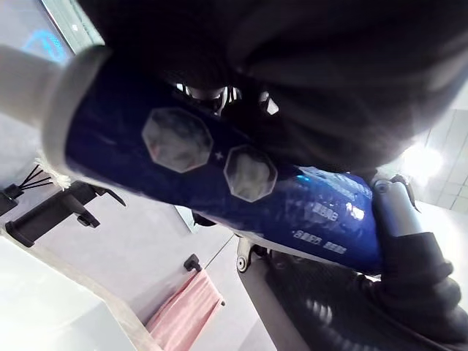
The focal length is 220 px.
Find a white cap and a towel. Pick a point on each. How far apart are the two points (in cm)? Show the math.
White cap: pixel (28, 76), depth ≈ 5.6 cm
Towel: pixel (176, 325), depth ≈ 78.8 cm
Difference in the image plane ≈ 55.9 cm
Depth difference = 78.8 - 5.6 = 73.2 cm
Straight-line distance = sqrt(difference in the image plane^2 + depth difference^2) = sqrt(55.9^2 + 73.2^2) = 92.1 cm
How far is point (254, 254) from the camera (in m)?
0.12
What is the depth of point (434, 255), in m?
0.09
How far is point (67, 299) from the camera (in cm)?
41.7
